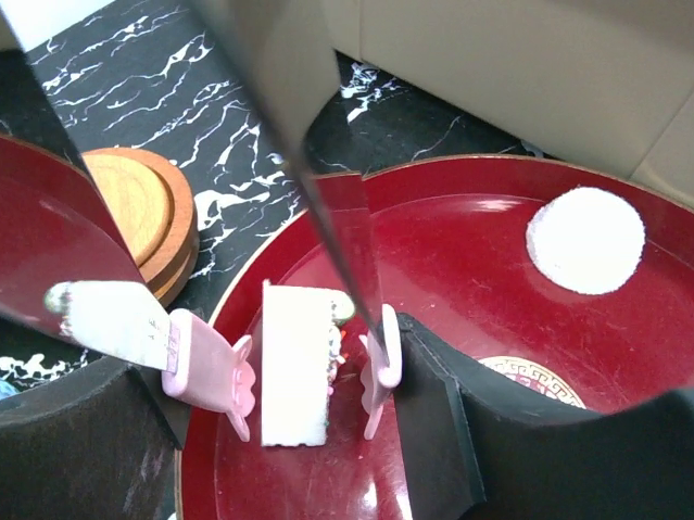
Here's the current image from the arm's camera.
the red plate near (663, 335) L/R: Right.
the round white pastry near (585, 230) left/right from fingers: 14.8 centimeters right.
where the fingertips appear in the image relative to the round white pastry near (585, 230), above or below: Below.
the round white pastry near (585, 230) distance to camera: 24.2 centimeters.
